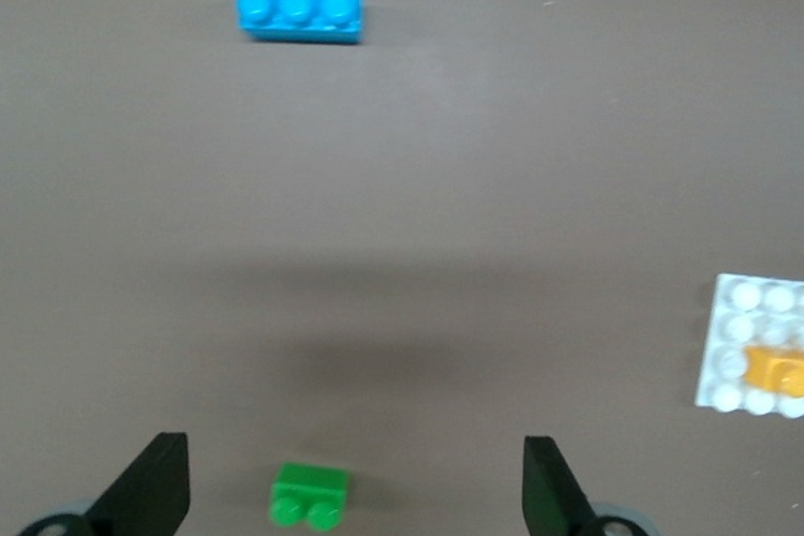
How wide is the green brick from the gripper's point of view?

6.6 cm.

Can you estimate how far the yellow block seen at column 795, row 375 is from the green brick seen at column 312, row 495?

43.5 cm.

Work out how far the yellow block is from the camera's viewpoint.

48.9 cm.

